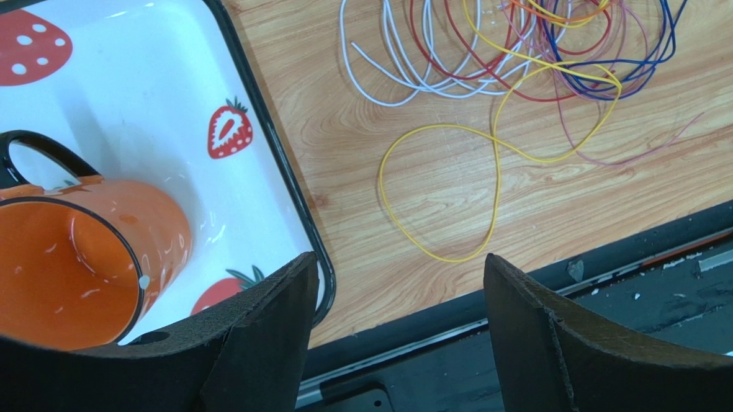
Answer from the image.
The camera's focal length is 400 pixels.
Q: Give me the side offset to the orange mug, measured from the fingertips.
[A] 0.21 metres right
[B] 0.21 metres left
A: B
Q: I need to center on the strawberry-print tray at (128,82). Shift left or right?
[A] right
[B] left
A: B
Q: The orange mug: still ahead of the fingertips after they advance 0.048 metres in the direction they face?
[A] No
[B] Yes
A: B
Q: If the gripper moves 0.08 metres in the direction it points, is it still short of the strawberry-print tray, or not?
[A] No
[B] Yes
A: B
